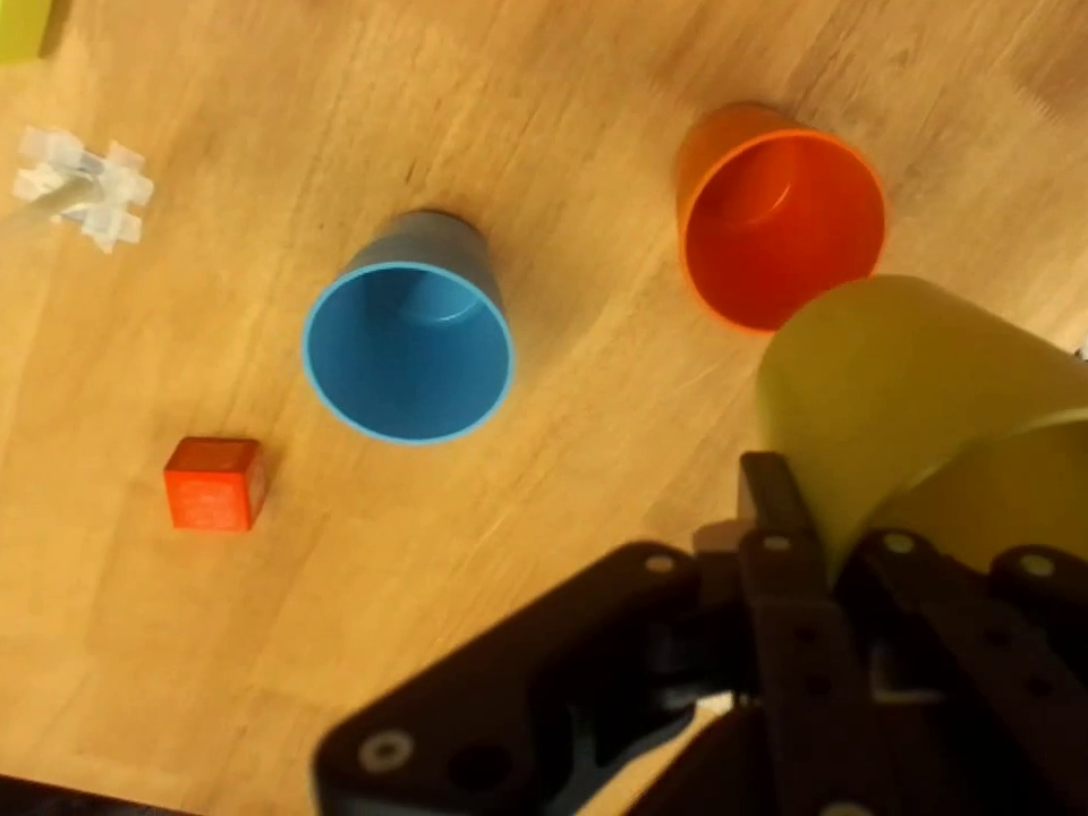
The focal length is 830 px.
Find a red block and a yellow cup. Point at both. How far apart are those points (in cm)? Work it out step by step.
Red block: at (214, 485), depth ≈ 39.8 cm
Yellow cup: at (925, 374), depth ≈ 14.9 cm
Gap across the image ≈ 25.6 cm
Depth gap = 39.8 − 14.9 = 24.9 cm
Distance = √(gap across the image² + depth gap²) = √(25.6² + 24.9²) = 35.7 cm
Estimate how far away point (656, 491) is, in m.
0.463
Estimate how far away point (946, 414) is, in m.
0.137
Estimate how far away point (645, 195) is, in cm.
37.0
